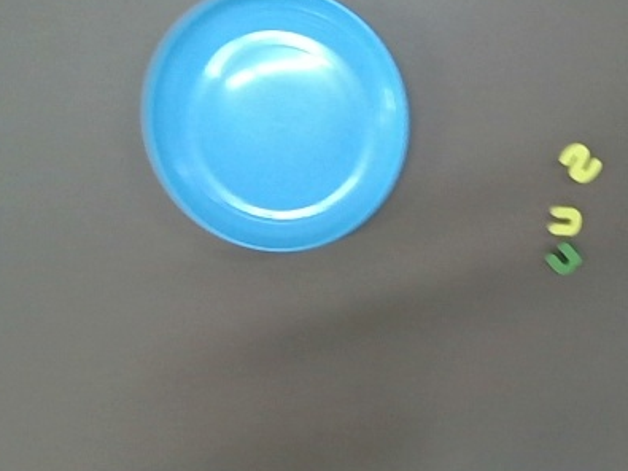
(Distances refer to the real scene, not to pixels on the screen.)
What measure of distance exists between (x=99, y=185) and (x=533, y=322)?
38.3 cm

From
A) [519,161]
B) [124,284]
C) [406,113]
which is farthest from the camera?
[124,284]

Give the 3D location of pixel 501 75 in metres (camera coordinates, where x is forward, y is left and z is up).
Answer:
(0.481, -0.148, 0.126)

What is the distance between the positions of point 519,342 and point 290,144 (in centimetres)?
26.2

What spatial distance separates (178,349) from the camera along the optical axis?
0.543 m

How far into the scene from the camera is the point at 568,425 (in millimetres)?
543

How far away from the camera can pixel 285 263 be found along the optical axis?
0.522 meters

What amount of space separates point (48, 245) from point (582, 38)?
0.462 metres

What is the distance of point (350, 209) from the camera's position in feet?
1.619

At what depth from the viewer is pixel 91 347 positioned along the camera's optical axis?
0.546m

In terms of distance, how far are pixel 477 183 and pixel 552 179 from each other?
0.204ft

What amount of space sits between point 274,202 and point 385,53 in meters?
0.144

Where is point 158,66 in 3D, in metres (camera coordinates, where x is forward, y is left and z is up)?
(0.472, 0.114, 0.125)

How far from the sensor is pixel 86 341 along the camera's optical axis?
0.545 meters

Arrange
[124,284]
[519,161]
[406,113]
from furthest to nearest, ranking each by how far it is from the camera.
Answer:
1. [124,284]
2. [519,161]
3. [406,113]

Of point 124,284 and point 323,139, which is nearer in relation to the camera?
point 323,139

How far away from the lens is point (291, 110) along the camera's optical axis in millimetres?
487

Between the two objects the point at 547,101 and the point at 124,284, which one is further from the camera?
the point at 124,284

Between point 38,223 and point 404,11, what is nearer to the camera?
point 404,11

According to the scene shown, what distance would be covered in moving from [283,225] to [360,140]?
9.1 cm

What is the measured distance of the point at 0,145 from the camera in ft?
1.678

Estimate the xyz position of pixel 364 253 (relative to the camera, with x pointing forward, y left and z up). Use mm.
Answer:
(517, -43, -16)

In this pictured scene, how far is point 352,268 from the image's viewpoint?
0.520 metres
